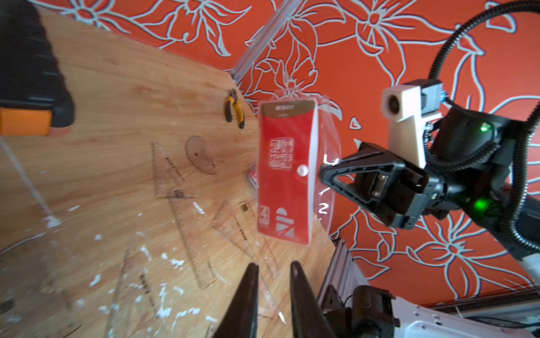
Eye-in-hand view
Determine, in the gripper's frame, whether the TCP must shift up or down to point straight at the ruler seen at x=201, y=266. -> Down.
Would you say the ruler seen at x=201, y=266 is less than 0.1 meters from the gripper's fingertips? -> No.
